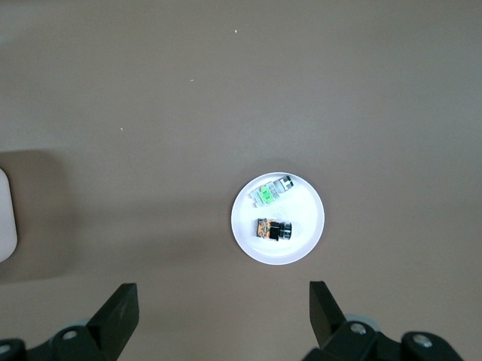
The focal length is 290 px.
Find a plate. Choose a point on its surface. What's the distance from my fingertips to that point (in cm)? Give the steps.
Where the fingertips would meet: at (223, 287), depth ≈ 16.4 cm
Plate: at (298, 206), depth ≈ 58.7 cm
Ahead = object depth - fingertip depth = 58.7 - 16.4 = 42.3 cm
Right of the fingertips ≈ 12.3 cm
Down from the fingertips ≈ -1.0 cm
Distance = √(ahead² + right² + down²) = √(42.3² + 12.3² + (-1.0)²) = 44.1 cm
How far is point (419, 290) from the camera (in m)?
0.610
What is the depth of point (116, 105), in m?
0.567
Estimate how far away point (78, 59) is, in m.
0.560
